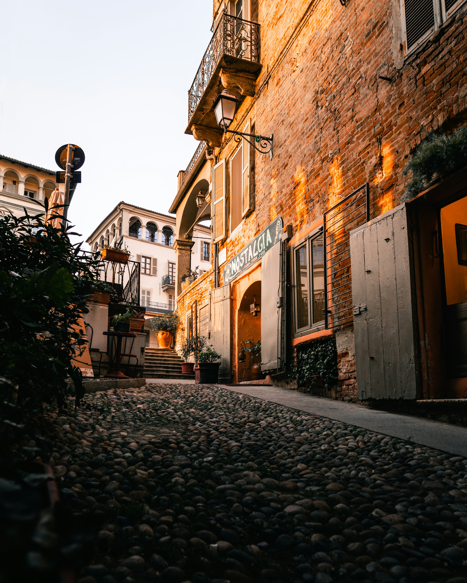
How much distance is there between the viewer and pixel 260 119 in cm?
959

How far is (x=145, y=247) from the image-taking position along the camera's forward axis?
34031 millimetres

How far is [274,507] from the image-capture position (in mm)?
2006

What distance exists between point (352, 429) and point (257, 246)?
566 cm

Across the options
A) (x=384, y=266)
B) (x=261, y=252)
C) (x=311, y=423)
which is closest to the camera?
(x=311, y=423)

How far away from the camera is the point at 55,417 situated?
3.37 m

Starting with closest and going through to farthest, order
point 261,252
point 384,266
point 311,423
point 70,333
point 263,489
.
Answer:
point 263,489 → point 70,333 → point 311,423 → point 384,266 → point 261,252

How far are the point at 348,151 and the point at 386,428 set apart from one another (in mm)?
3897

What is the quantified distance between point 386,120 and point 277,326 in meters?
3.60

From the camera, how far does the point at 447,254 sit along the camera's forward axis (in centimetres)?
511

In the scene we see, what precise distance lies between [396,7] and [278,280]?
162 inches

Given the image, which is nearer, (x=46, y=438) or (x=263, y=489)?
(x=263, y=489)

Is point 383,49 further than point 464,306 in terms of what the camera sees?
Yes

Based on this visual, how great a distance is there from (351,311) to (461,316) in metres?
1.43

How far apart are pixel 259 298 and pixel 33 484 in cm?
902

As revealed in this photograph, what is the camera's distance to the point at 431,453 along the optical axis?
2.97 metres

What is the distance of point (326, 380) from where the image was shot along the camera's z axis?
5969mm

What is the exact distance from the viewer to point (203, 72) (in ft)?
38.4

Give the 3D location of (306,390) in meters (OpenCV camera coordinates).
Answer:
(1.09, 1.48, 6.66)

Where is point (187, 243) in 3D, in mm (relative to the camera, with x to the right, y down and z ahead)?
(-1713, -1795, 16703)

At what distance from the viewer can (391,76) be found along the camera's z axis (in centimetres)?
532

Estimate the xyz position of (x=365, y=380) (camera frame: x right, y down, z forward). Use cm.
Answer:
(148, 101, 503)

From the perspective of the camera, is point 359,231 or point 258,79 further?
point 258,79
